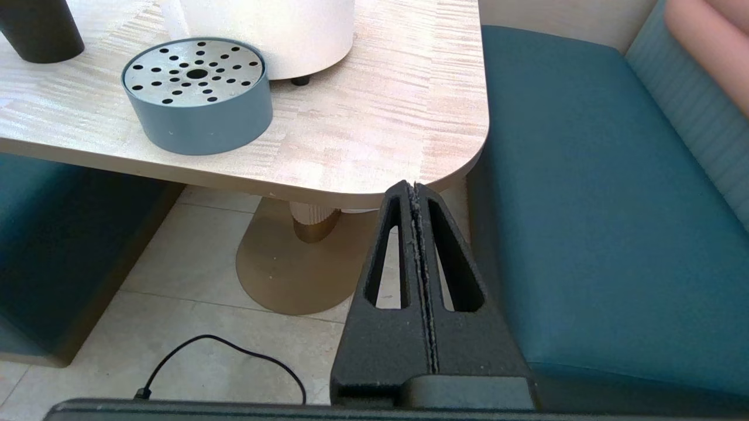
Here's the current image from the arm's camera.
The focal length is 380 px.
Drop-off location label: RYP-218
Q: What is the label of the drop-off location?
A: The drop-off location label is RYP-218.
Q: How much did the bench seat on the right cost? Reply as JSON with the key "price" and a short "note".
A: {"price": null, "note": "The photo doesn't show what the seat cost, so I can't tell."}
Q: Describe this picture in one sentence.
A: A black gripper points toward a light wood-patterned table with a blue-grey round container with a perforated metal top and a white object on it, with dark teal bench seats on either side.
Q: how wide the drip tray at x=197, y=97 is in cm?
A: ~11.2 cm
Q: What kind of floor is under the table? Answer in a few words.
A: Light-coloured tiles
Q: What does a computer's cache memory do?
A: It keeps frequently used data close to the processor so it can be reached faster.
